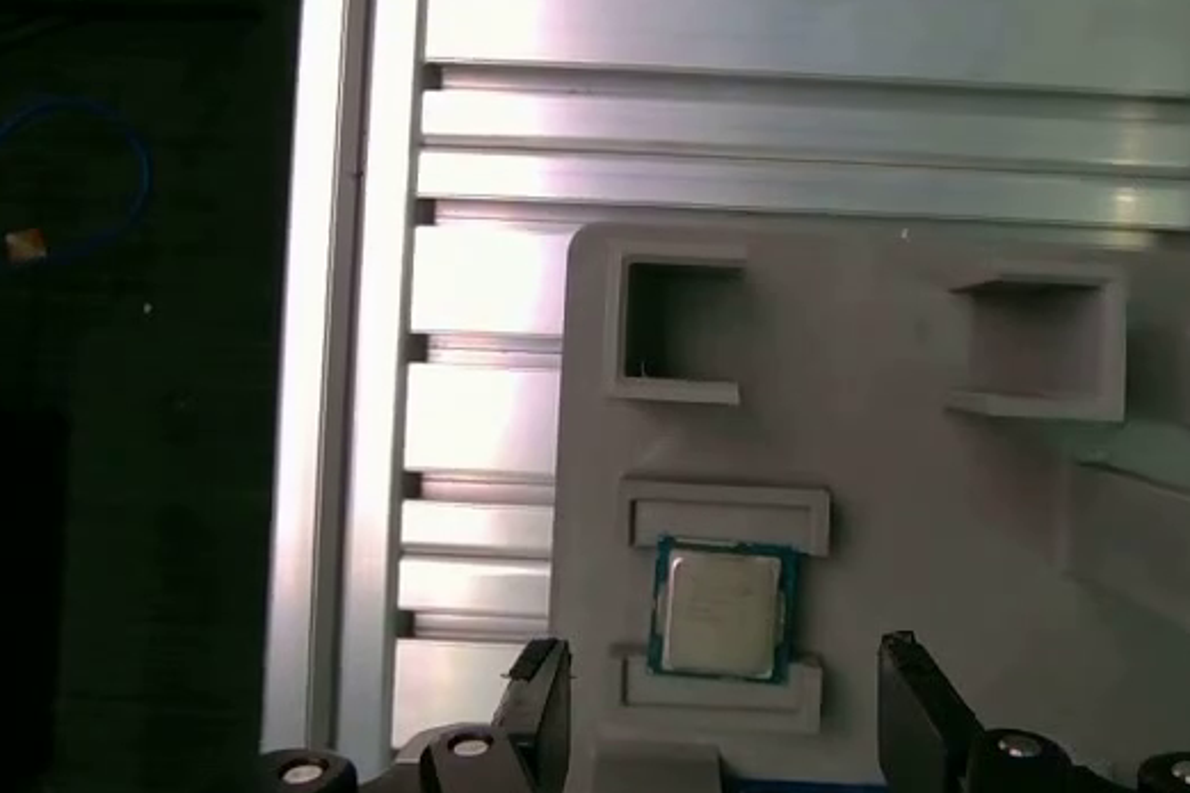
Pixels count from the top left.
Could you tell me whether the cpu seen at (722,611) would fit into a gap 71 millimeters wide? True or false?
true

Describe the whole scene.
A grey plate with raised holders sits on a shiny slotted metal surface, and a square chip with a green-blue edge and a silvery top lies in one of the holders. Two black gripper fingers reach in from the bottom edge. The left side is dark, with a thin blue cable loop and a small orange-brown piece visible.

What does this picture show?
A computer processor rests in a grey plastic fixture on a slotted metal surface, with the black fingers of a gripper at the bottom of the view.

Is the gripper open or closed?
It is open.

